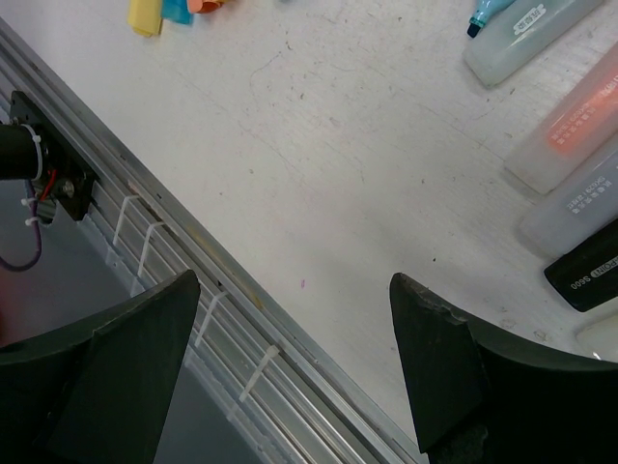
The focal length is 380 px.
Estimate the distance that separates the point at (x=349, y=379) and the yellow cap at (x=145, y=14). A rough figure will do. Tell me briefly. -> About 31 centimeters, straight-line.
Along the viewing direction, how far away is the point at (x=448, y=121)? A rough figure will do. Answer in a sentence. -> It's roughly 19 centimeters from the lens.
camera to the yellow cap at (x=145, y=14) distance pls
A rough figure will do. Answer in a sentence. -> The camera is 29 centimeters from the yellow cap at (x=145, y=14).
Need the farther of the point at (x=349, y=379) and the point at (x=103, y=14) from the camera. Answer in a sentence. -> The point at (x=103, y=14) is the more distant one.
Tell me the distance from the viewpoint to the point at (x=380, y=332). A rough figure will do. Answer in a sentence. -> The camera is 24 centimeters from the point at (x=380, y=332).
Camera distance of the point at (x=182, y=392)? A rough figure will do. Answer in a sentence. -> The depth is 38 centimeters.
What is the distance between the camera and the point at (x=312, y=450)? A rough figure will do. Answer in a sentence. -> I'd say 29 centimeters.
